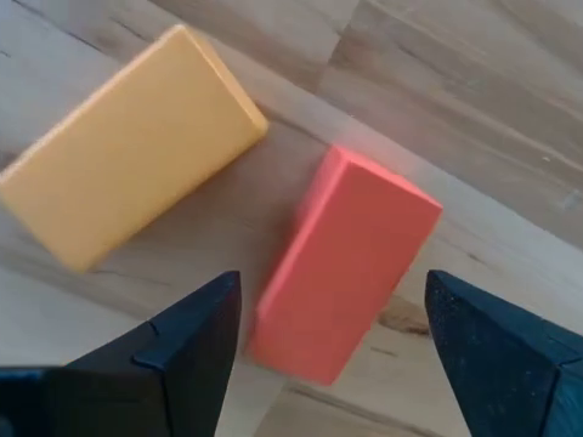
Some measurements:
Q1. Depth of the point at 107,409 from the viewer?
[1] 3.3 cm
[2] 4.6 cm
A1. 2

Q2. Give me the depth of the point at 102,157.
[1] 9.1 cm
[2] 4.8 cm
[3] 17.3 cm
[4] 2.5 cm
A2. 1

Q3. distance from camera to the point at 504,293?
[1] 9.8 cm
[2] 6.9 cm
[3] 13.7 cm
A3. 3

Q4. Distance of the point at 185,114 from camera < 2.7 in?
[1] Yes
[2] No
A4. 2

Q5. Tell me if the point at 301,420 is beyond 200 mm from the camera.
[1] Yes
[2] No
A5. 2

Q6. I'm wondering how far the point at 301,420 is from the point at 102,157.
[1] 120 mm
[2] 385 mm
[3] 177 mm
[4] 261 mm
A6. 1

